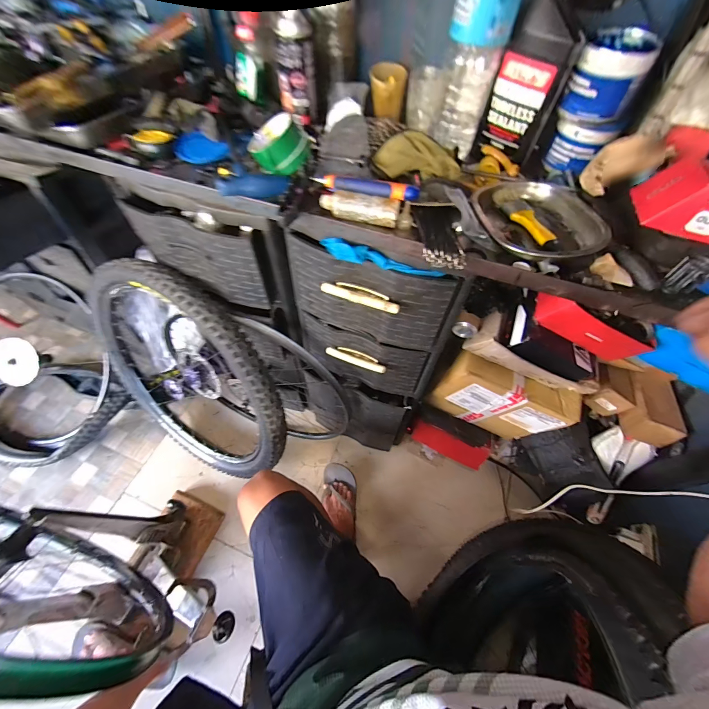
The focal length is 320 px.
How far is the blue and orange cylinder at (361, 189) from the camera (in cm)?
47.0
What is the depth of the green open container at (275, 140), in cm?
51.4
